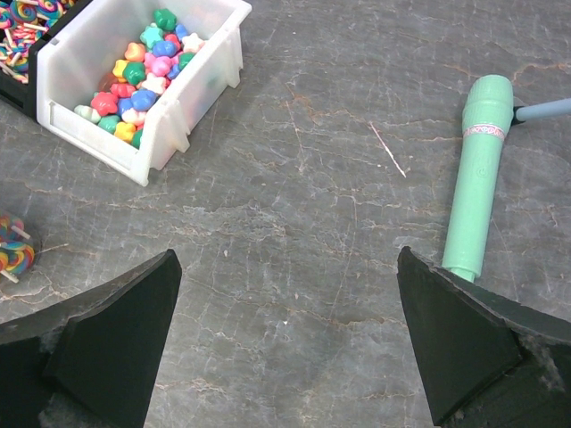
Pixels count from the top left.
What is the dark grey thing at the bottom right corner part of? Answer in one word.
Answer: Gripper
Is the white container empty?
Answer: No, it has a pile of colourful pieces in it.
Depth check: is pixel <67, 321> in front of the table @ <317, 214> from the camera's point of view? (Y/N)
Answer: Y.
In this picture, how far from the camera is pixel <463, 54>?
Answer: 43.0 cm.
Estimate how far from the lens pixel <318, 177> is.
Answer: 37.2 cm.
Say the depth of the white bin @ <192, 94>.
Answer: 33.7 cm.
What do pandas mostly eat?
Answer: Mostly bamboo.
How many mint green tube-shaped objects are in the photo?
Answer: Just one.
